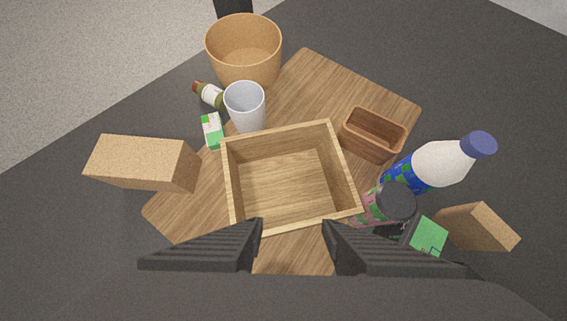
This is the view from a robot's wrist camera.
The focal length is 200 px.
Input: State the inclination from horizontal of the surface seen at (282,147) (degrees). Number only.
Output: 90
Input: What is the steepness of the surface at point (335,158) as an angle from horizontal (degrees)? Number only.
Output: 89
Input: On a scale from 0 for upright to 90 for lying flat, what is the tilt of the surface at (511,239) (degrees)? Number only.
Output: 90
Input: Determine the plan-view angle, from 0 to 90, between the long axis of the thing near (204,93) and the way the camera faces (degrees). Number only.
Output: 60
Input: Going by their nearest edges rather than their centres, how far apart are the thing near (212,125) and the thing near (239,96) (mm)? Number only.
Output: 28
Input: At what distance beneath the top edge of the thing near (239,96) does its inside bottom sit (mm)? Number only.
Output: 105
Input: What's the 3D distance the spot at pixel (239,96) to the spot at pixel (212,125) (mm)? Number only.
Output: 85
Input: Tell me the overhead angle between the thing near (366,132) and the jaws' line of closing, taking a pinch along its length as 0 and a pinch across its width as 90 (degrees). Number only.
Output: 30
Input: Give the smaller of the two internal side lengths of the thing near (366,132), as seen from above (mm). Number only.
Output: 56
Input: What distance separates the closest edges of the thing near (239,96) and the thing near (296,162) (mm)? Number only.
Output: 37
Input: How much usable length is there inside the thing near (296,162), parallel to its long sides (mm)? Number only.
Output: 165
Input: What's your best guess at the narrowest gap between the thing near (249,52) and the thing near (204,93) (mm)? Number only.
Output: 20
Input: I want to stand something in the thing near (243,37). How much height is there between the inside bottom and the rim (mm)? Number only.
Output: 82
